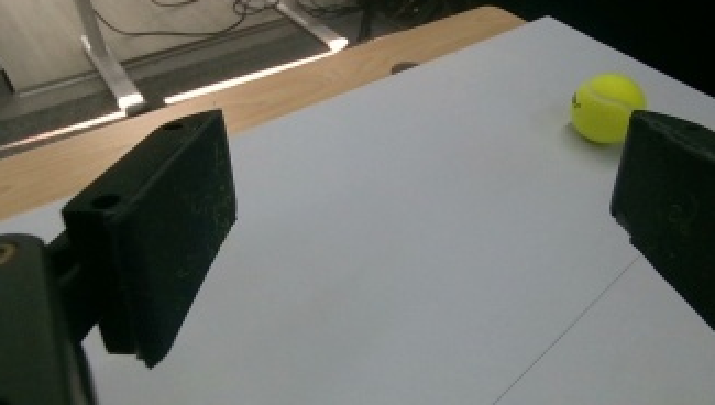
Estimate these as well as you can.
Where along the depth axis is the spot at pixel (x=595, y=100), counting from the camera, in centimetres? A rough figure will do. Estimated at 41 cm.
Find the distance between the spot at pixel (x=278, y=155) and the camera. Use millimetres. Close to 412 mm.
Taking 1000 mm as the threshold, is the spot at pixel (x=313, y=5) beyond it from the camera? Yep
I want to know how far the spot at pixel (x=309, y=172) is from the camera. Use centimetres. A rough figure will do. I'd say 40 cm.
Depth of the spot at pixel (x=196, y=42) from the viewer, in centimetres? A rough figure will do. 186 cm, roughly.
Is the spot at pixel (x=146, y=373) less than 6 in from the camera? Nope
